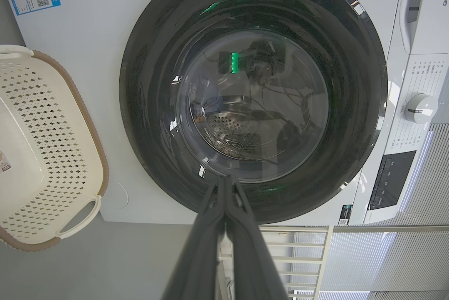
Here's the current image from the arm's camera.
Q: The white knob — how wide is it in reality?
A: It measures about 4.7 centimeters.
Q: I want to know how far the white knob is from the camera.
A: The depth is 32.0 centimeters.
